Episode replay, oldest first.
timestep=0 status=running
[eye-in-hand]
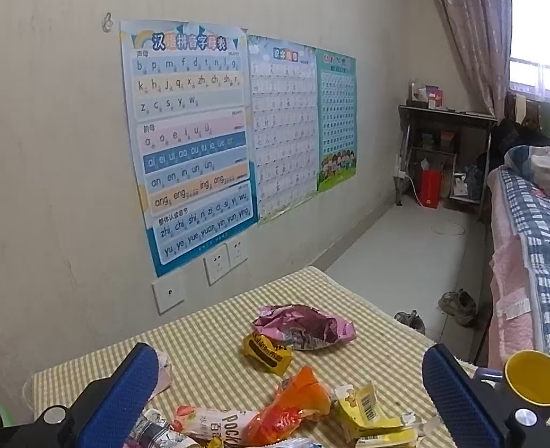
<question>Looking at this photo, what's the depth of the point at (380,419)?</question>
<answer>287 millimetres.</answer>
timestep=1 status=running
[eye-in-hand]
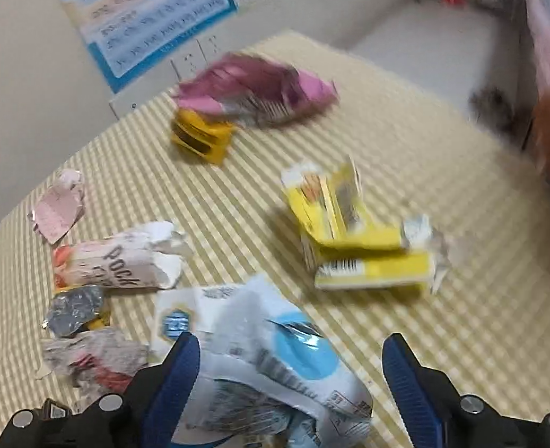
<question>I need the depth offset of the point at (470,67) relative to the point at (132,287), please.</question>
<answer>906 millimetres.</answer>
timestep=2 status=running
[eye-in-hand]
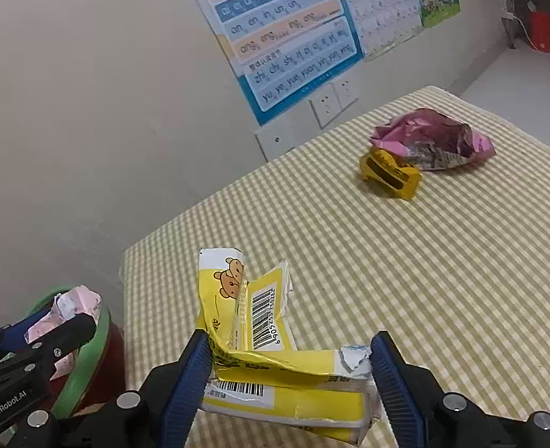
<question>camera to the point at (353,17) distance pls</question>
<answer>742 millimetres.</answer>
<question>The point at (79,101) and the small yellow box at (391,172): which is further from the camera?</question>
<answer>The point at (79,101).</answer>
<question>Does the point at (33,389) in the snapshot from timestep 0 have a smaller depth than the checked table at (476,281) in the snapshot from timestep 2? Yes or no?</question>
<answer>No.</answer>
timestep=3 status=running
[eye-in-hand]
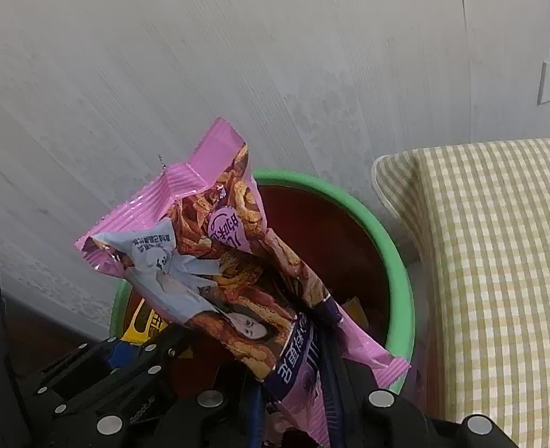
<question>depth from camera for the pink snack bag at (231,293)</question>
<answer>93 millimetres.</answer>
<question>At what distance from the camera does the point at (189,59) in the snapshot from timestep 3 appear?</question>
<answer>287 millimetres.</answer>
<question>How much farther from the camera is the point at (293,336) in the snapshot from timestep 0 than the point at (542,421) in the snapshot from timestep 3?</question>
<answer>317 millimetres.</answer>
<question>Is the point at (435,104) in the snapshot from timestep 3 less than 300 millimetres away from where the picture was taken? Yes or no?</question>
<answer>No.</answer>
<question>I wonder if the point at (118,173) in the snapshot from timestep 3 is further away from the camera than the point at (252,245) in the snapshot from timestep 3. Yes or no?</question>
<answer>Yes.</answer>
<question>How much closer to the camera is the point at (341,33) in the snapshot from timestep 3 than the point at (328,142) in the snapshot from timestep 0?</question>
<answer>1035 millimetres.</answer>
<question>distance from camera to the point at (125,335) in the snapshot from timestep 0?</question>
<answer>681 millimetres.</answer>
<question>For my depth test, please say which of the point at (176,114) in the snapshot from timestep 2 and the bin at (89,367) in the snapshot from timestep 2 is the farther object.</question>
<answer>The point at (176,114) in the snapshot from timestep 2.</answer>
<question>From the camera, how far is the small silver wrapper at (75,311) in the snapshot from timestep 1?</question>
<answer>171 millimetres.</answer>
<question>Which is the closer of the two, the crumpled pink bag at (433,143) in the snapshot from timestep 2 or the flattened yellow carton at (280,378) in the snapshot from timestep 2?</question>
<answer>The flattened yellow carton.</answer>
